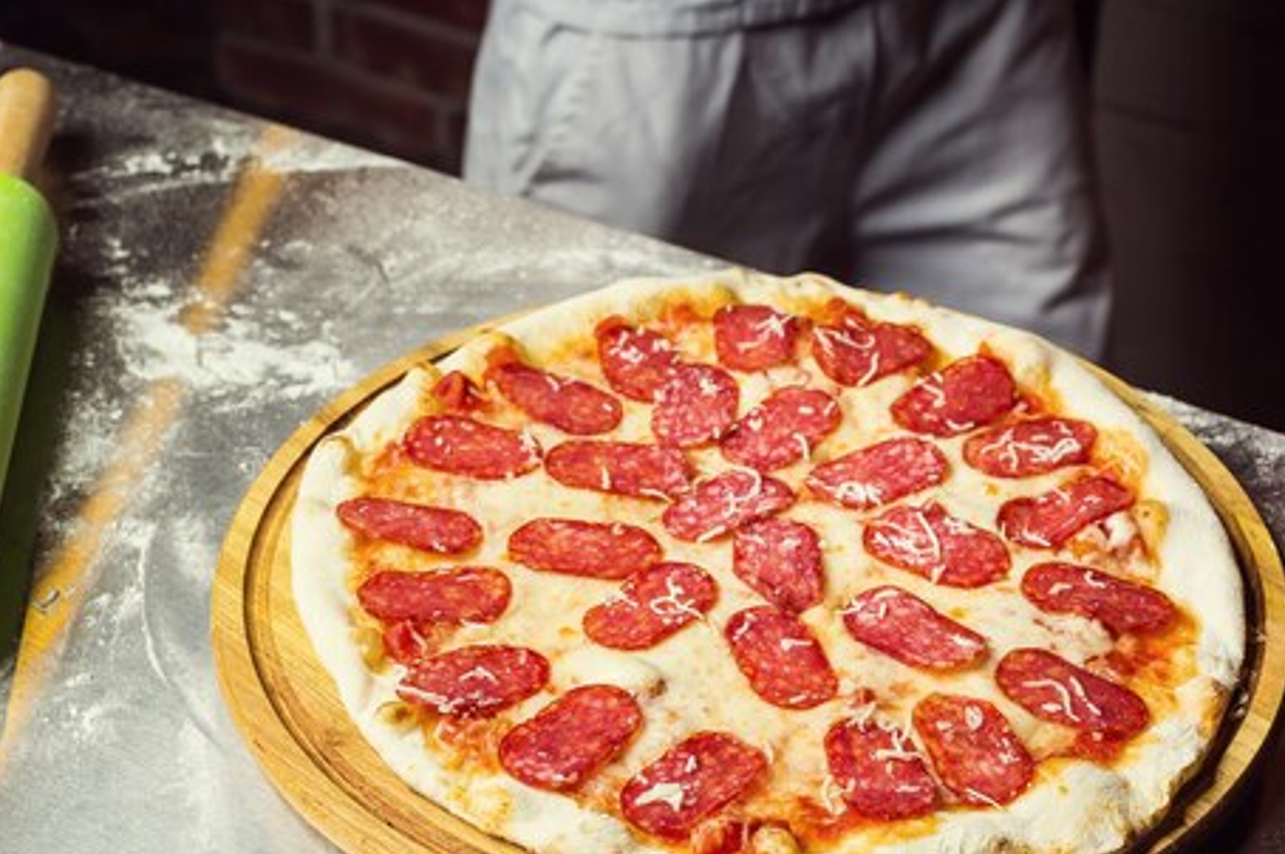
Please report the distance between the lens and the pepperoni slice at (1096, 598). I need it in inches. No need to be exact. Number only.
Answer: 40
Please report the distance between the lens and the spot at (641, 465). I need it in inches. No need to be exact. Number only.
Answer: 42
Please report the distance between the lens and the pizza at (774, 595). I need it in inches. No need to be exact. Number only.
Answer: 40
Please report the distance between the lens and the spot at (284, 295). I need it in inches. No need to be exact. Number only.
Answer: 47
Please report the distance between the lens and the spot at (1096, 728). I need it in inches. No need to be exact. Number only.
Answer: 38
